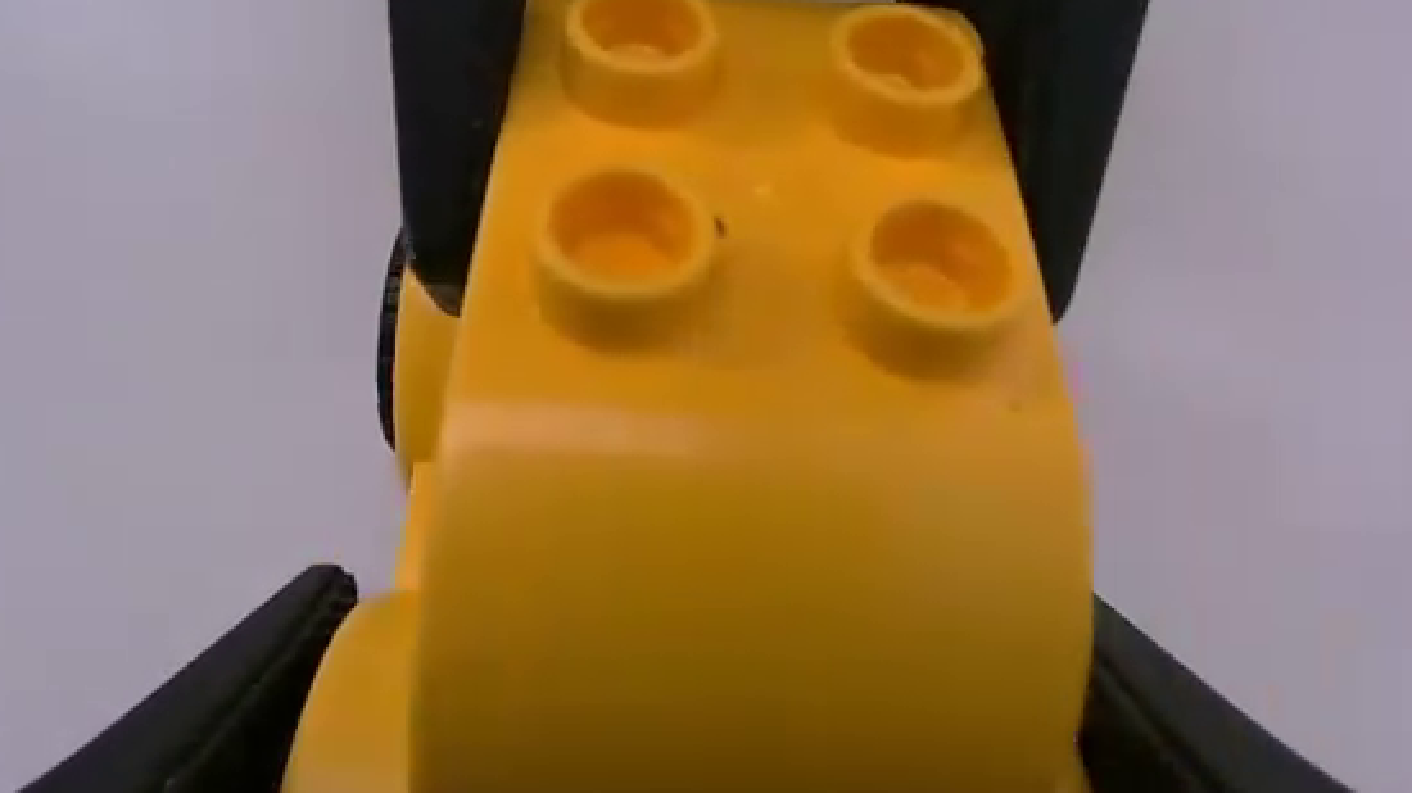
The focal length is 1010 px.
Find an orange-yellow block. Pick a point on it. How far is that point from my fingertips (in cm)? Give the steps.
Where the fingertips would meet: at (673, 619), depth ≈ 9.5 cm
Orange-yellow block: at (756, 573), depth ≈ 4.9 cm
Forward = object depth − fingertip depth = 4.9 − 9.5 = -4.6 cm
Right of the fingertips ≈ 0.4 cm
Down from the fingertips ≈ -1.9 cm
Straight-line distance = √(forward² + right² + down²) = √((-4.6)² + 0.4² + (-1.9)²) = 5.0 cm
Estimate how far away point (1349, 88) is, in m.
0.163
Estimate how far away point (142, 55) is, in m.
0.151
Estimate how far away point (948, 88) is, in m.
0.063
